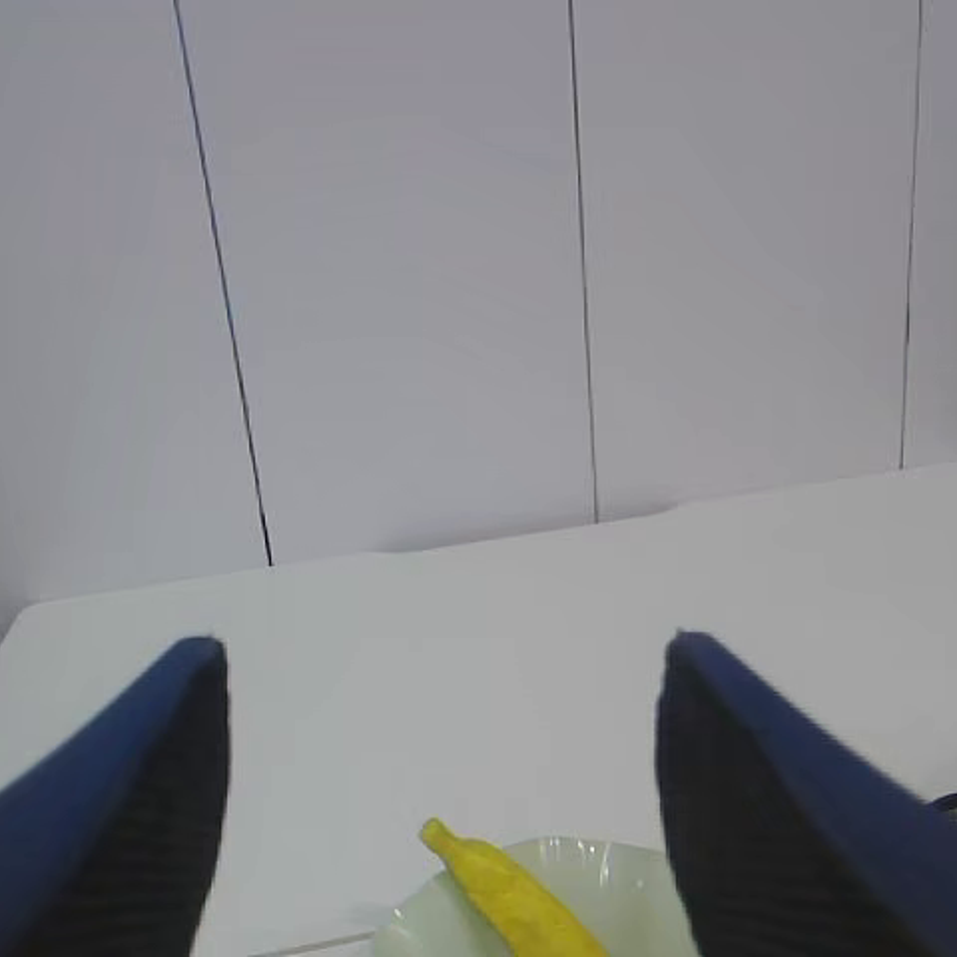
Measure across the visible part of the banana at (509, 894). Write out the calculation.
Actual span ≈ 3.2 cm
Endpoints: (487, 917), (529, 875)
Span in pixels = √((529 - 487)² + (917 - 875)²) = 59 px
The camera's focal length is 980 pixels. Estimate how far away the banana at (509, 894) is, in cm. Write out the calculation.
Depth = focal length · actual span / span in pixels = 980 · 3.2 / 59 = 53.2 cm
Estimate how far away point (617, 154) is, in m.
1.050
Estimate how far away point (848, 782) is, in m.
0.085
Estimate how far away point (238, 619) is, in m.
1.017
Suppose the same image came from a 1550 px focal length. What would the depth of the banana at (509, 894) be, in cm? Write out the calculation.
Depth = focal length · actual span / span in pixels = 1550 · 3.2 / 59 = 84.1 cm
